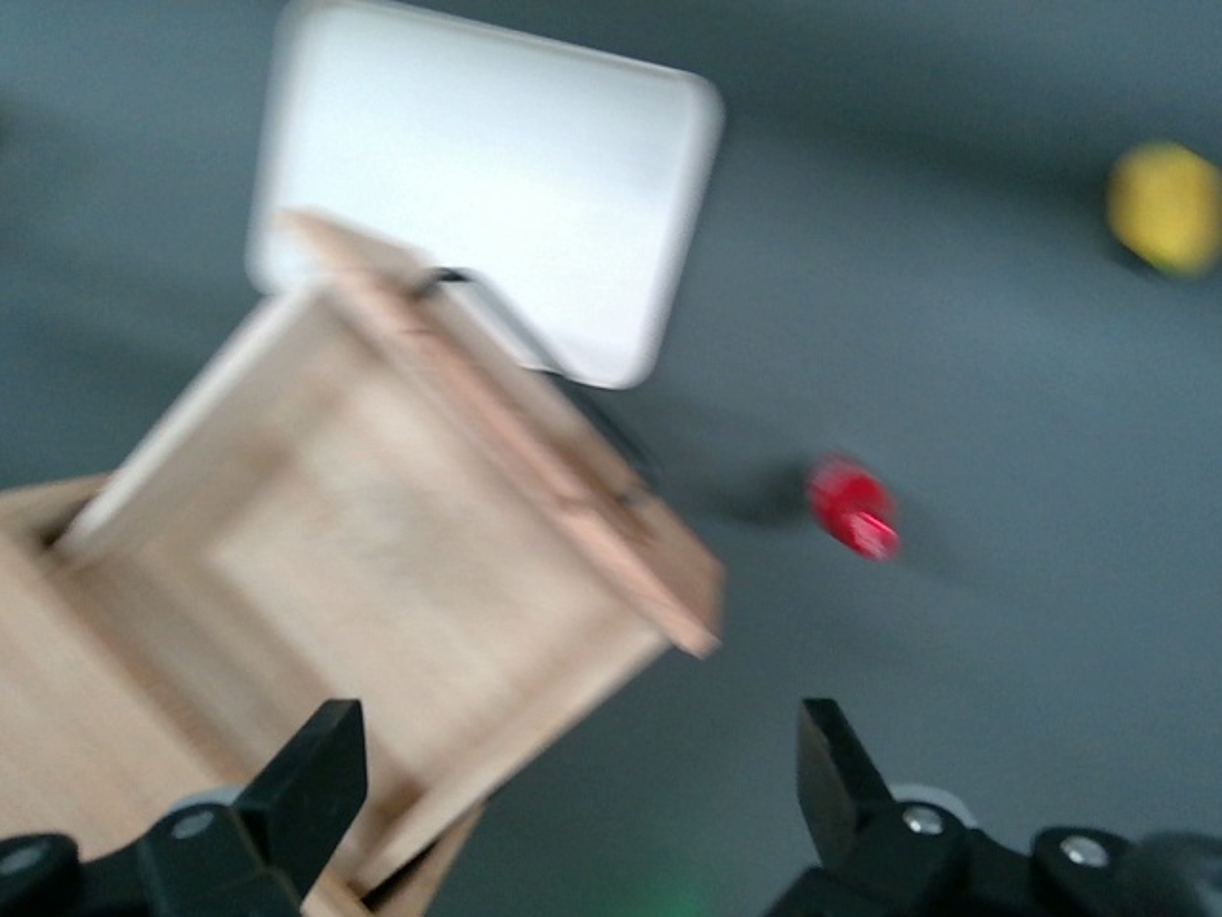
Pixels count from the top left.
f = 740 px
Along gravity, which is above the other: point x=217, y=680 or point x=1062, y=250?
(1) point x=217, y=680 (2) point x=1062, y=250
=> 1
